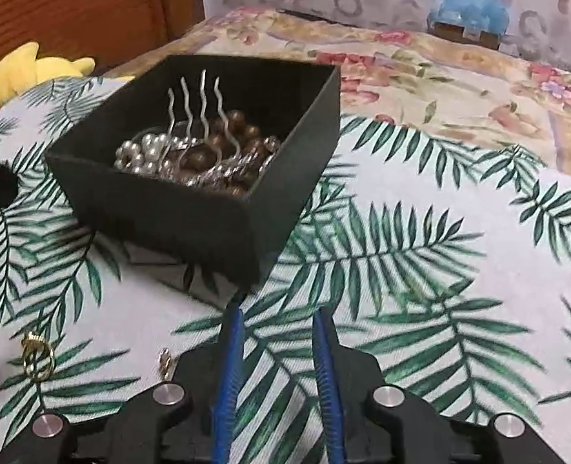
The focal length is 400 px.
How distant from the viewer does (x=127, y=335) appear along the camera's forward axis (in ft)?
0.57

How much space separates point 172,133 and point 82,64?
2.526 feet

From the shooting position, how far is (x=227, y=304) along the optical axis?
183 millimetres

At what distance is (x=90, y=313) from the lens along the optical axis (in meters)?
0.18

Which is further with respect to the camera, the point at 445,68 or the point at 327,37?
the point at 327,37

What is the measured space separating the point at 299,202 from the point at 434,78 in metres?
0.95

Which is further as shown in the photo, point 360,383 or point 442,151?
point 442,151

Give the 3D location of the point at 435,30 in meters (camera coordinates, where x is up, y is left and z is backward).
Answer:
(0.892, -0.673, -1.520)

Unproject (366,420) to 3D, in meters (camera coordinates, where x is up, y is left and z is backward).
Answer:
(-0.040, -0.017, -0.076)

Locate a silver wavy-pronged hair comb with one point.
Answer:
(204, 106)

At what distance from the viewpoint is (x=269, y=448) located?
136 millimetres

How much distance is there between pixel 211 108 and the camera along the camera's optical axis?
26.4 centimetres

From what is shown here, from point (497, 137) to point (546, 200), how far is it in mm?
646

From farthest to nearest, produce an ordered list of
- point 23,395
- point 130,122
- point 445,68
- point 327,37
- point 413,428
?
point 327,37
point 445,68
point 130,122
point 23,395
point 413,428

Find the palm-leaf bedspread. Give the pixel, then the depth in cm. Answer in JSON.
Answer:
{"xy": [474, 290], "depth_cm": 17.7}

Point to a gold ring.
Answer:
(39, 355)

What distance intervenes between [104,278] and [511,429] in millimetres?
196

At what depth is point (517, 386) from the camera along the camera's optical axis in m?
0.14

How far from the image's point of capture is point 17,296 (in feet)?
0.62

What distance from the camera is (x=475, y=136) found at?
77.2 cm
